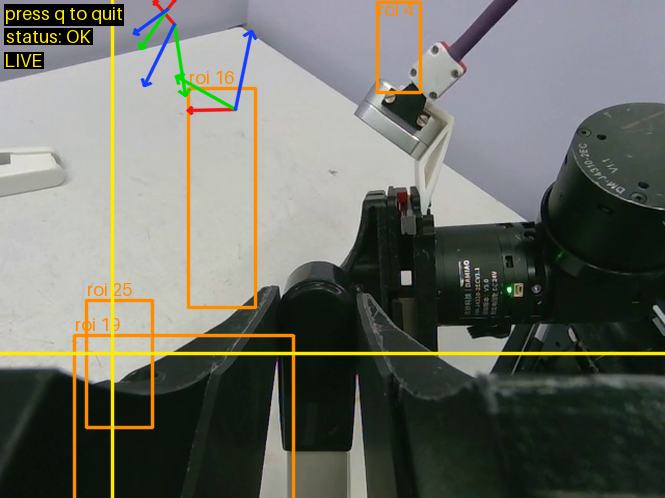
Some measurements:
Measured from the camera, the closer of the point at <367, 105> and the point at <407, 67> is the point at <367, 105>.
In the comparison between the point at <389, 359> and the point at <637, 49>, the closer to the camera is the point at <389, 359>.
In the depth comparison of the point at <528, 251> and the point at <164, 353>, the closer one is the point at <528, 251>.
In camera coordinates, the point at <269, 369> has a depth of eight centimetres.
